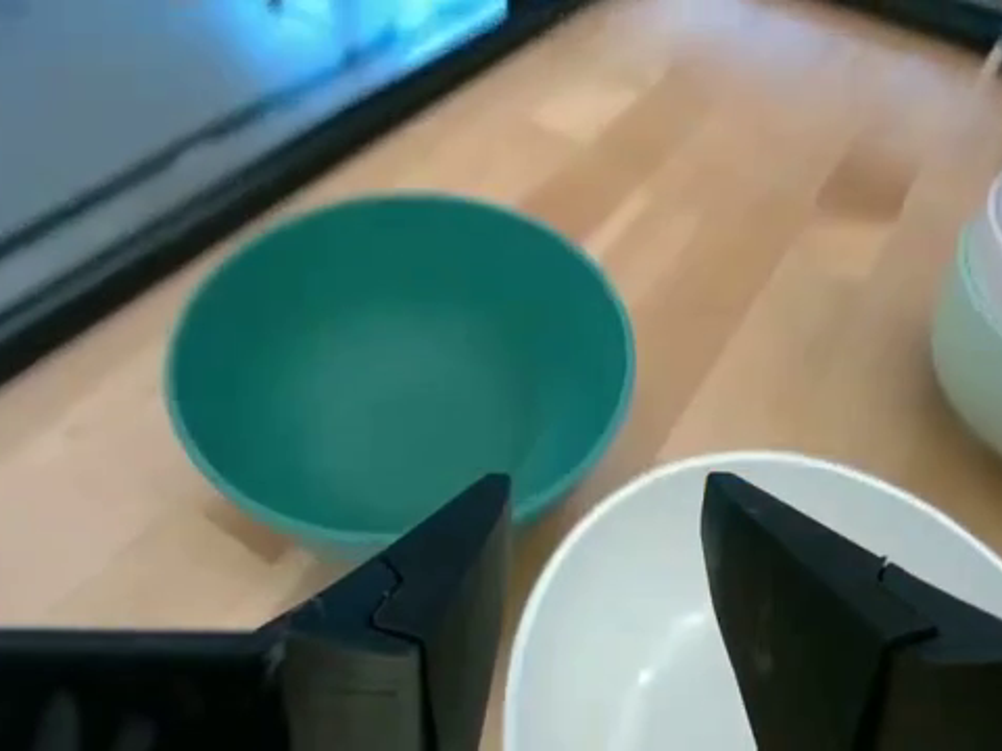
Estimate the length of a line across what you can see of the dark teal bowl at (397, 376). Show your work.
True span: about 15.0 cm
Edge pixels: (171, 421), (627, 317)
Apparent span = sqrt((627 - 171)^2 + (421 - 317)^2) = 468 px
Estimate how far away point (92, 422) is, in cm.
27.8
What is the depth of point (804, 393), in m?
0.326
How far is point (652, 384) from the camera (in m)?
0.319
